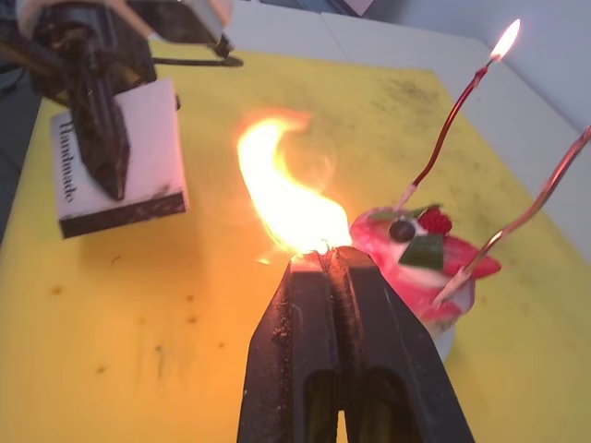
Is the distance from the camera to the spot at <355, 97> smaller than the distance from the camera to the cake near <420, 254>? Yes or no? no
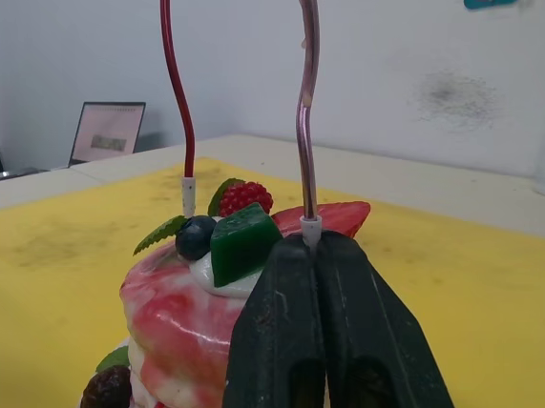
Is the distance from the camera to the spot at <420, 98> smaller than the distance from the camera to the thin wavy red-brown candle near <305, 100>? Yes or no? no
